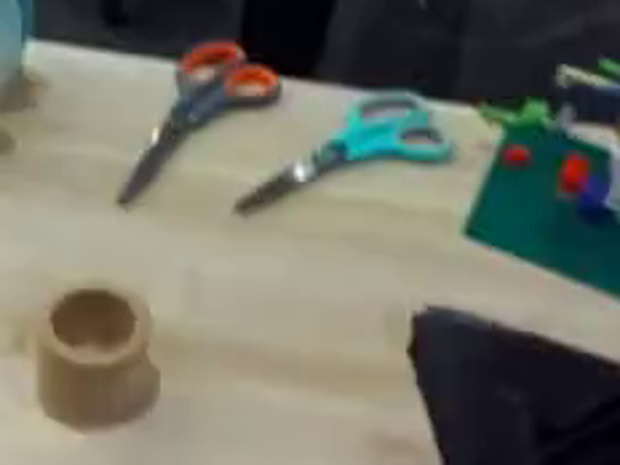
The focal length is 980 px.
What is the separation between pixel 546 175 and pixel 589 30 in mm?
1921

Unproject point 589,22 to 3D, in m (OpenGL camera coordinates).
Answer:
(0.689, 0.525, -2.584)

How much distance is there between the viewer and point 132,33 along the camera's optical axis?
7.296ft

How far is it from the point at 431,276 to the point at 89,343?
0.788ft

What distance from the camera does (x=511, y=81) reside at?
2.31 m

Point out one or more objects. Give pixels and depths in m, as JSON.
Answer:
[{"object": "container", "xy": [94, 356], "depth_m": 0.477}]

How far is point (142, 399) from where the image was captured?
1.724 ft

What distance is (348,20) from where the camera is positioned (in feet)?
7.74

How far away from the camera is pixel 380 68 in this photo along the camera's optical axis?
2243mm

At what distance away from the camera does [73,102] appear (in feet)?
2.31

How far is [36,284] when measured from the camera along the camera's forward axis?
0.57m

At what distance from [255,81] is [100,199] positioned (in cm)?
17.6

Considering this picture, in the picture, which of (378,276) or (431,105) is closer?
(378,276)

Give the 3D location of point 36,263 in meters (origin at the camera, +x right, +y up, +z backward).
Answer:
(-0.169, -0.019, -0.585)

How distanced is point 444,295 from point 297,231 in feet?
0.34

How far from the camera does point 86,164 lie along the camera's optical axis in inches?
25.97

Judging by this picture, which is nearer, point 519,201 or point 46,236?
point 46,236
